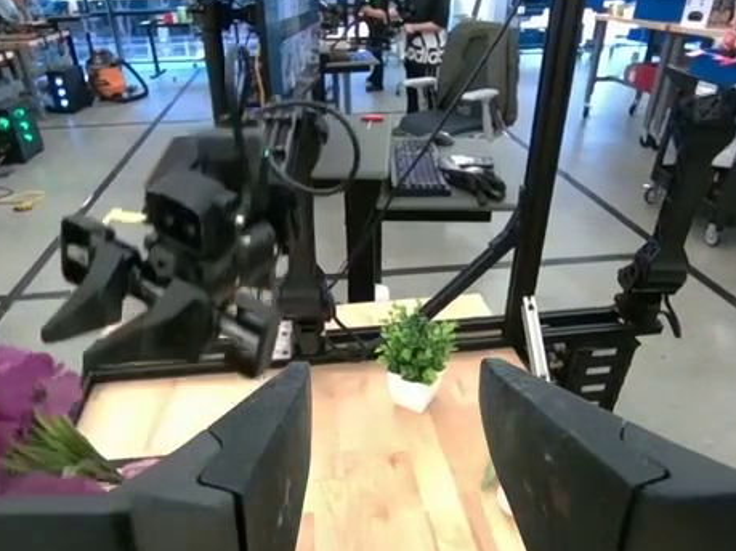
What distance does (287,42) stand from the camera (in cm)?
132.1

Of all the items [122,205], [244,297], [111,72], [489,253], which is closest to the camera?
[244,297]

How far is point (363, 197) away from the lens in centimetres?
132.2

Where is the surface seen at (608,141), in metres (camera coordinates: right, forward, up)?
(2.128, 4.717, 1.188)

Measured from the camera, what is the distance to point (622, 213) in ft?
11.185

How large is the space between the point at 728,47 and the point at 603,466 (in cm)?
421.6

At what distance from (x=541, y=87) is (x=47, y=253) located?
3119mm

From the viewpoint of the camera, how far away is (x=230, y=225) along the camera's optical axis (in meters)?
0.353

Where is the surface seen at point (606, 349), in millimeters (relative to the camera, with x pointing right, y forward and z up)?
(441, 978, -139)

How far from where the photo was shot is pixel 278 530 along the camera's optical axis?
0.075 metres

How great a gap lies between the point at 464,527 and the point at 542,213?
467 mm

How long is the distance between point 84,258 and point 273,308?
0.148 metres

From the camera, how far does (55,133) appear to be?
16.577ft

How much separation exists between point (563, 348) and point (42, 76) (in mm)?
6095

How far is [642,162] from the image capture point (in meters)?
4.255

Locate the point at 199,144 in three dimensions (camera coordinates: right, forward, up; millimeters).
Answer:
(-130, 396, 101)

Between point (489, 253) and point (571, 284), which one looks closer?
point (489, 253)

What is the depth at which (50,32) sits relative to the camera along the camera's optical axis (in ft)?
16.455

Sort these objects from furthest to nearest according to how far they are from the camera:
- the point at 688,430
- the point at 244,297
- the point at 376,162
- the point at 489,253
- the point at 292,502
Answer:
1. the point at 688,430
2. the point at 376,162
3. the point at 489,253
4. the point at 244,297
5. the point at 292,502

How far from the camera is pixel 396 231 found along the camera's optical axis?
10.532 feet

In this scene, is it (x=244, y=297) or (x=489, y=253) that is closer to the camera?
(x=244, y=297)

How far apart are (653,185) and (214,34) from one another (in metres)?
3.333

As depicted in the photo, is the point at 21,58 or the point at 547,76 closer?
the point at 547,76
